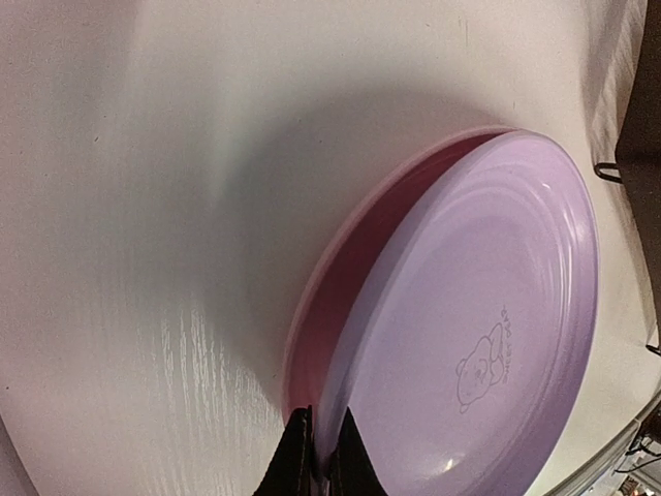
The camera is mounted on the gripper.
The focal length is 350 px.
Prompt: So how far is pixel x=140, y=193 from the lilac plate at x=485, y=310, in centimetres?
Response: 16.6 centimetres

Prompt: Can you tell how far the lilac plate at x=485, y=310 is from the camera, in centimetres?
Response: 16.5 centimetres

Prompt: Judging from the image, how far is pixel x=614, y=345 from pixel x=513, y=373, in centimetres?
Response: 21.5 centimetres

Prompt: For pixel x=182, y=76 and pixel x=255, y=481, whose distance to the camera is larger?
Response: pixel x=255, y=481

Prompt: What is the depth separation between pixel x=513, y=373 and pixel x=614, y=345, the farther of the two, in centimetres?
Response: 8.7 centimetres

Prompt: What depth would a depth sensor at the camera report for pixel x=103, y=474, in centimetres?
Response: 12.4 centimetres

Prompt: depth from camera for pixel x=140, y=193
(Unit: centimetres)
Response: 11.1 centimetres

